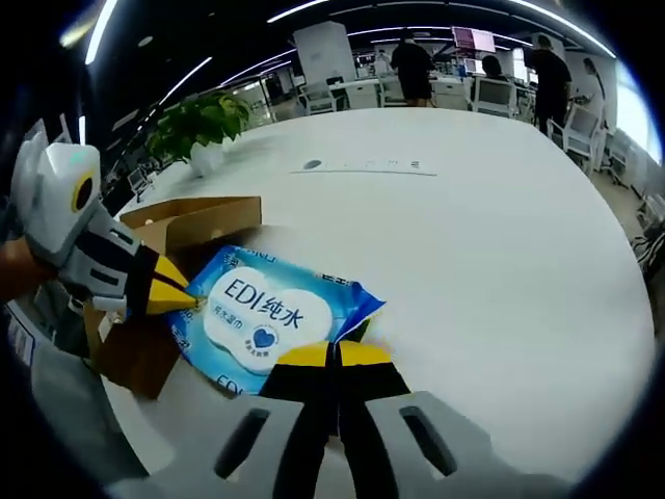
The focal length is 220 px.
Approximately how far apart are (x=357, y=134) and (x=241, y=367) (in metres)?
0.583

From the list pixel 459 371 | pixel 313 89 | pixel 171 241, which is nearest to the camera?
pixel 459 371

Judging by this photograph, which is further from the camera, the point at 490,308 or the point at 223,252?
the point at 223,252

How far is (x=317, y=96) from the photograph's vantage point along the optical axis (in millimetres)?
2735

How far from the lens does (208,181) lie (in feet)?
1.909

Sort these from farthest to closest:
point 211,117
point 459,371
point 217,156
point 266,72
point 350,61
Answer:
point 266,72 > point 350,61 > point 217,156 > point 211,117 > point 459,371

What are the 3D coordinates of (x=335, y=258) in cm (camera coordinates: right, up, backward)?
(0.2, -1.4, -24.1)

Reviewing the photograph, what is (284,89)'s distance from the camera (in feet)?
15.307

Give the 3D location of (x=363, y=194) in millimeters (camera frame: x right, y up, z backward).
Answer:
(44, 76, -318)

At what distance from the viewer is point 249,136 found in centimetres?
92.8

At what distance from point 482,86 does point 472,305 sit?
2359 millimetres

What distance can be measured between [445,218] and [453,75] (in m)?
5.359

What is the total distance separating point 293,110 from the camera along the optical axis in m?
4.336

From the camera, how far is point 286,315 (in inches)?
5.81

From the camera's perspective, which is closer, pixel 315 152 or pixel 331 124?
pixel 315 152

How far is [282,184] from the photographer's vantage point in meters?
0.409

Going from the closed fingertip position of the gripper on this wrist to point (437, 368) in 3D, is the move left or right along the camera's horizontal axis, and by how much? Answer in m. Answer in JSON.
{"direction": "right", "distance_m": 0.069}

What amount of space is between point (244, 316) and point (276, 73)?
6.491 m

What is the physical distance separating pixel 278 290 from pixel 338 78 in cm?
561.3

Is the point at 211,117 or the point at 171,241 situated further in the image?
the point at 211,117

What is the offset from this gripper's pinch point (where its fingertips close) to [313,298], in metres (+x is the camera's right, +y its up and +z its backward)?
(-0.026, 0.018, -0.025)

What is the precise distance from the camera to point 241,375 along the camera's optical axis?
4.84 inches

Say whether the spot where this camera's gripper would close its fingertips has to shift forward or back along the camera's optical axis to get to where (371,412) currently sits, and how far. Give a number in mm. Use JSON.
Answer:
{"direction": "back", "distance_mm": 74}

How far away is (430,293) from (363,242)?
98mm

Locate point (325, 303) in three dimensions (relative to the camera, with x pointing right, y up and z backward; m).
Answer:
(-0.005, -0.040, -0.149)

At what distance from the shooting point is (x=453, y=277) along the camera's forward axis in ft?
0.616

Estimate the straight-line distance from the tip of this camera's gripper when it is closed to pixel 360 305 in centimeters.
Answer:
2.1
